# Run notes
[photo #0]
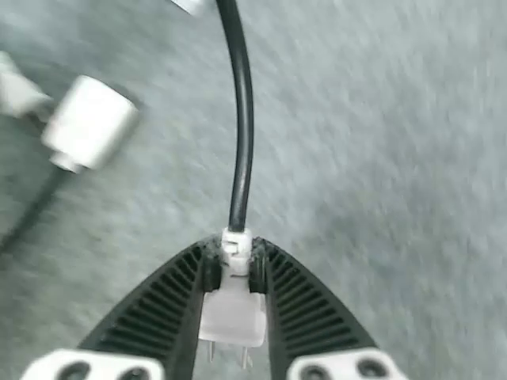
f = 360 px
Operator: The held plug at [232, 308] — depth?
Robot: 0.13 m
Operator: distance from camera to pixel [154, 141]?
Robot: 0.26 m
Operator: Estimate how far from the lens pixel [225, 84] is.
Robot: 0.27 m
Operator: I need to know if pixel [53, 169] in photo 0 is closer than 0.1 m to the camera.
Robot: no
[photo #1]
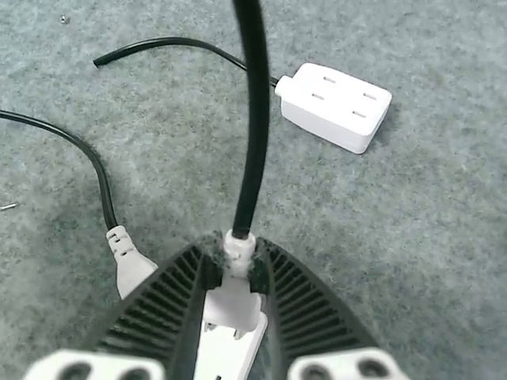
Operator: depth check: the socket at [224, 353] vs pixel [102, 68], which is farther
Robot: pixel [102, 68]
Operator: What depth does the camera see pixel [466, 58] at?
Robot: 0.21 m
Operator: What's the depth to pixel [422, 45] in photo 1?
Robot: 0.22 m
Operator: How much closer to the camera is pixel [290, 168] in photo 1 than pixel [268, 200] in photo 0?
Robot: 0.07 m
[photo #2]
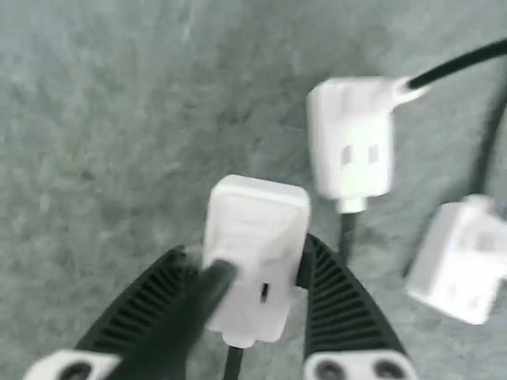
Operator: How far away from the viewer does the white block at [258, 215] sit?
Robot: 0.11 m
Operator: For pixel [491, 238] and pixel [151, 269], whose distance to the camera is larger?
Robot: pixel [491, 238]
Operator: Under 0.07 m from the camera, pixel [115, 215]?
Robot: no
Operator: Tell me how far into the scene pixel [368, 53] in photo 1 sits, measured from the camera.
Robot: 0.22 m
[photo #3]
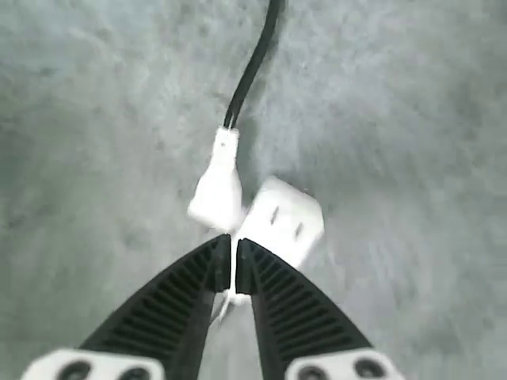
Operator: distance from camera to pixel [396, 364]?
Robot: 0.21 m
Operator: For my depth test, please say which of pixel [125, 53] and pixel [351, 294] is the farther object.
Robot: pixel [351, 294]
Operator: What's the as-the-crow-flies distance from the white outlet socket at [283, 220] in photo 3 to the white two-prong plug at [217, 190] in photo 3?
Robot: 0.03 m
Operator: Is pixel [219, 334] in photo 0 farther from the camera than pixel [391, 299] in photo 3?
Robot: no
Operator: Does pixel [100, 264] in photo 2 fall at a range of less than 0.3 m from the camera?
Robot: yes
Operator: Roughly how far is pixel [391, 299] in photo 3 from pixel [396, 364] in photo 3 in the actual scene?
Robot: 0.04 m
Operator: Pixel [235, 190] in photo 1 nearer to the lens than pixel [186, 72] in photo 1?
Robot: yes
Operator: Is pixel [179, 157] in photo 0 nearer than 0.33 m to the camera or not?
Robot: yes
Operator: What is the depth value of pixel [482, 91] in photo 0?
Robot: 0.30 m
